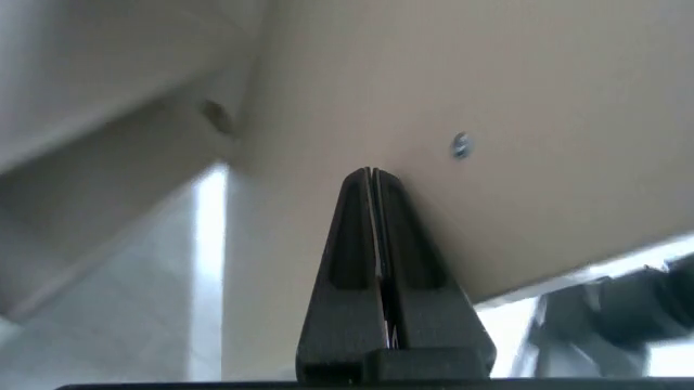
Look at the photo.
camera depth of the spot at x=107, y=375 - 0.57 m
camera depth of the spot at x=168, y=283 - 0.67 m
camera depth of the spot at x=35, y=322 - 0.57 m
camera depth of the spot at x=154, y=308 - 0.65 m
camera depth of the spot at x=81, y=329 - 0.59 m
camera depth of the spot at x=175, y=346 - 0.64 m
